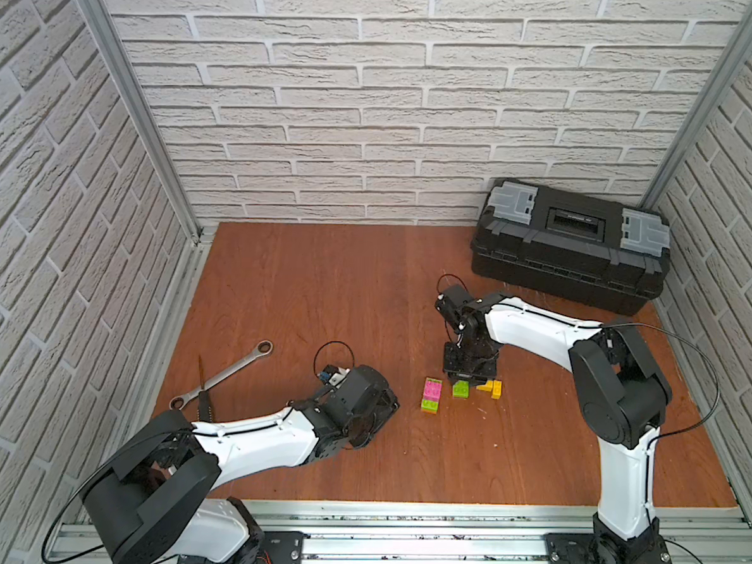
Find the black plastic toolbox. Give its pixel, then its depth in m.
(592, 251), 0.966 m
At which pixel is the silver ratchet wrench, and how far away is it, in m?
(264, 349), 0.992 m
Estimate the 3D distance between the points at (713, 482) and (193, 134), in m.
1.274
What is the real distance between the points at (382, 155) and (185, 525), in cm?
85.1
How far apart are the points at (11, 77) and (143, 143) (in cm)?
36.3
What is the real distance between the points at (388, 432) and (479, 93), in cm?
72.1
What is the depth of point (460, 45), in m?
0.889
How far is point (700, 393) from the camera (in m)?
0.993
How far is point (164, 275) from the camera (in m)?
1.132
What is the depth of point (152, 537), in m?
0.419
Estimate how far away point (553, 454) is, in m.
0.868
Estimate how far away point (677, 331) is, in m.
1.078
